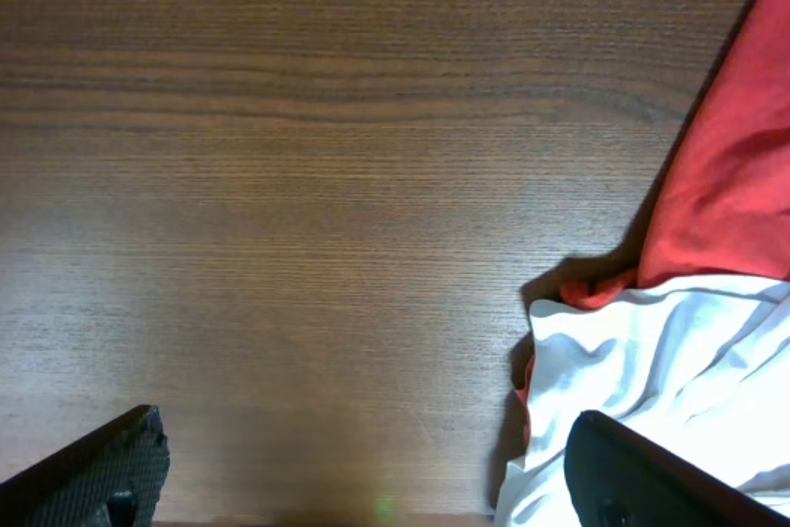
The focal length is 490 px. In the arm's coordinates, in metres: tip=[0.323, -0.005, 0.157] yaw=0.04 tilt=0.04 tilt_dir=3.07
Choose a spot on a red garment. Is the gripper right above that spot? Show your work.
Red garment: at (753, 210)
Where the gripper would land: (380, 187)
Offset right in the picture ≈ 0.176 m
Offset up in the picture ≈ -0.004 m
Picture right, in the arm's axes = (cos(yaw), sin(yaw)) = (cos(0.04), sin(0.04)) = (0.999, 0.040)
Picture up, in the arm's axes = (-sin(yaw), cos(yaw)) = (-0.040, 0.999)
Move = offset right * picture right + offset up * picture up = 0.176 * (0.999, 0.040) + (-0.004) * (-0.040, 0.999) = (0.176, 0.003) m
Target = tip + move = (0.323, -0.005) + (0.176, 0.003) = (0.499, -0.002) m
Length of the move = sqrt(0.176^2 + 0.003^2) = 0.176 m
Lined up (within 0.02 m)? 0.176 >= 0.02, so no
